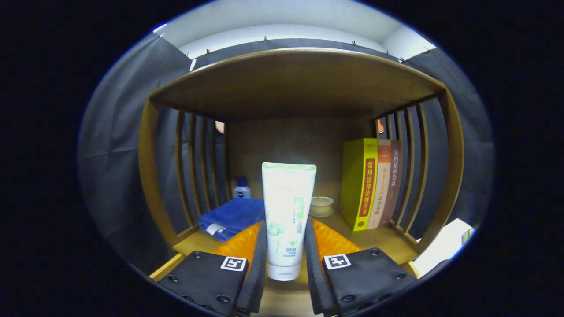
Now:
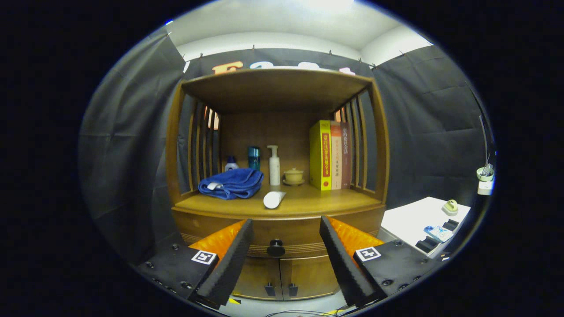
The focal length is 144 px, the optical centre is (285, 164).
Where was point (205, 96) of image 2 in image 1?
[193, 104]
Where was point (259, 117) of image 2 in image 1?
[276, 125]
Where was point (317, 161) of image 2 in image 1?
[353, 191]
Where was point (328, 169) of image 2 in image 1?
[367, 207]
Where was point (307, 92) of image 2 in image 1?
[346, 93]
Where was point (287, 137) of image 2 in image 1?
[315, 153]
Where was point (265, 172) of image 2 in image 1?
hidden
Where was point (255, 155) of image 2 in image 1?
hidden
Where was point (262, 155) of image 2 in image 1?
hidden
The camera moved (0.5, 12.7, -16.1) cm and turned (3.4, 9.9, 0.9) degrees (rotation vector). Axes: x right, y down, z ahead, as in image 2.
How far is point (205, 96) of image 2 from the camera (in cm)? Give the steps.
In image 1: (193, 104)
Lens distortion: too large to triangulate
Depth by eye ~ 41.3 cm
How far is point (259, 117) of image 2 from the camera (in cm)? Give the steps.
In image 1: (276, 125)
Lens distortion: too large to triangulate
Depth by eye ~ 63.6 cm
